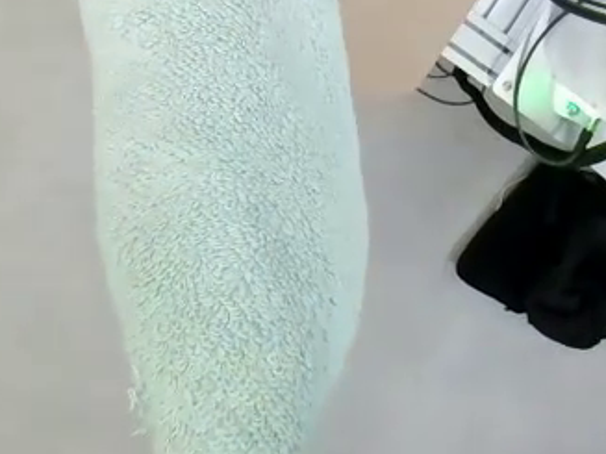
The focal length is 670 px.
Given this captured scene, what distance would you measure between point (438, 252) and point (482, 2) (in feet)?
3.504

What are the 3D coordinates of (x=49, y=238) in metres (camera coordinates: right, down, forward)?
(-0.632, 0.020, 1.587)

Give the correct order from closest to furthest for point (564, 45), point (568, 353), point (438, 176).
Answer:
point (564, 45)
point (438, 176)
point (568, 353)

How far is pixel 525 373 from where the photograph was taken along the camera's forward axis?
1.905 metres

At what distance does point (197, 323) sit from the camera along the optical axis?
0.384ft

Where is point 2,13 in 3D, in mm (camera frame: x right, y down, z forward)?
(-647, -488, 1331)

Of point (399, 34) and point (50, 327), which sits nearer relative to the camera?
point (399, 34)

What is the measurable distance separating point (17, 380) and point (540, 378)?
156.6 centimetres

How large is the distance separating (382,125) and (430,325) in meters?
0.585

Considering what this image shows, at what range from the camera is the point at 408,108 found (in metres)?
1.491

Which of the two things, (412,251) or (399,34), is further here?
(412,251)

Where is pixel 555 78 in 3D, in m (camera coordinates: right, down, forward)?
(0.270, -0.161, 0.674)

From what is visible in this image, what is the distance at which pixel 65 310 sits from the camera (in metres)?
1.683

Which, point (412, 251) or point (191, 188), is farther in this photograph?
point (412, 251)

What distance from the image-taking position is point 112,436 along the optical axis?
1894 millimetres

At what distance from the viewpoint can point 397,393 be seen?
6.174 ft

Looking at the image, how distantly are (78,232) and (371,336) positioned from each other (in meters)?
0.812

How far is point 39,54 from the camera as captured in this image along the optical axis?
138.3 cm

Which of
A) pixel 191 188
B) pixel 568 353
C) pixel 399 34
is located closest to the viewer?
pixel 191 188

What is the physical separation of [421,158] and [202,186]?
1.465 m

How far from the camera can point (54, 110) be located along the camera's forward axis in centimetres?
144.5

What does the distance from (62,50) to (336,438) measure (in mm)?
1333

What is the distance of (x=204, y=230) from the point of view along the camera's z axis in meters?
0.122
